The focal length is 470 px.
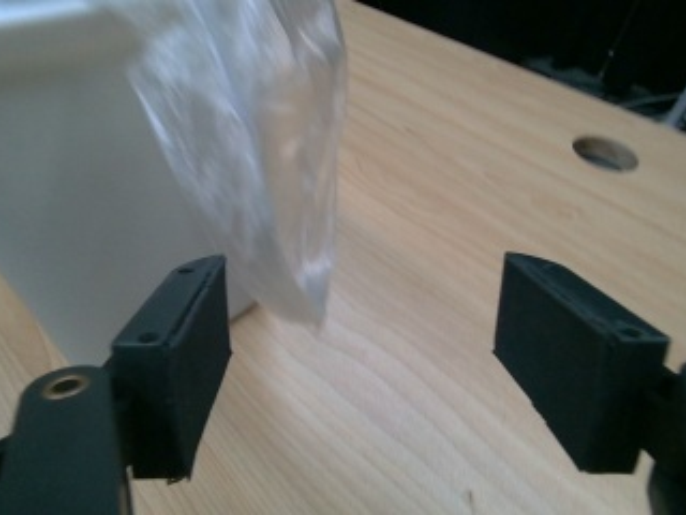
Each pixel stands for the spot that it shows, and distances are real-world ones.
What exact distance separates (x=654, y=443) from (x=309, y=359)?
16.7cm

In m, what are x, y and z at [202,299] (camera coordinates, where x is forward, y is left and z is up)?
(0.082, 0.025, -0.007)

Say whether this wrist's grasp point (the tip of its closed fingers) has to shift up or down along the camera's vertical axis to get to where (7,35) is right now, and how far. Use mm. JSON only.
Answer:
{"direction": "up", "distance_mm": 52}

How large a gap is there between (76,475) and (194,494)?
0.149m

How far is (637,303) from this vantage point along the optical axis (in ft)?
0.873

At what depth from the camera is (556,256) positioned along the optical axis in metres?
0.287

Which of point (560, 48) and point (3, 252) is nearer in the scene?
point (3, 252)

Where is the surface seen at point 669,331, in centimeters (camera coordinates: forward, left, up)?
(25.3, -17.4, -3.9)

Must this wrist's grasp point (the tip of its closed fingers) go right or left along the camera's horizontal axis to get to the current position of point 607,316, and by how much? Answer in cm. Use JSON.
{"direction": "right", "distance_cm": 3.7}

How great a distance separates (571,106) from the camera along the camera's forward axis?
0.425m

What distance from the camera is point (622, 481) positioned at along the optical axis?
0.197 meters

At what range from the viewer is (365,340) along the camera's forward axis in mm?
234

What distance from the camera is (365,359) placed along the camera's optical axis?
226 mm

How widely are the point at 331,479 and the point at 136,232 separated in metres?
0.122

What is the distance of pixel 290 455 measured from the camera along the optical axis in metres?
0.192

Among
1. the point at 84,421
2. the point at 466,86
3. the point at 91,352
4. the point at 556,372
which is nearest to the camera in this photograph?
the point at 84,421

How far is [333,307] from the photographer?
0.806ft

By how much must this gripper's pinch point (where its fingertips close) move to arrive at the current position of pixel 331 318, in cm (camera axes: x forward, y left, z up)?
(12.8, 1.1, -2.5)

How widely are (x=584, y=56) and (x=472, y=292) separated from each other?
7.045ft

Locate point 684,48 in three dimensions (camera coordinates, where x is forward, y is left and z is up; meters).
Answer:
(1.700, -1.219, 0.747)

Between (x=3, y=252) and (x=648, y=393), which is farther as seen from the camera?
(x=3, y=252)

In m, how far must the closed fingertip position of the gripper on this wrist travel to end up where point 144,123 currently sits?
0.078

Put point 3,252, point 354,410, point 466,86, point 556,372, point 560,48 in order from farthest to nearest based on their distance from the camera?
point 560,48 → point 466,86 → point 354,410 → point 3,252 → point 556,372

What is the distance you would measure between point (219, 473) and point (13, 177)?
0.431 feet

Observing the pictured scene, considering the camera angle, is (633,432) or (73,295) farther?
(73,295)

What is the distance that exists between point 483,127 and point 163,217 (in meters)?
0.300

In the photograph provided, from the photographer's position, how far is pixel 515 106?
1.358 feet
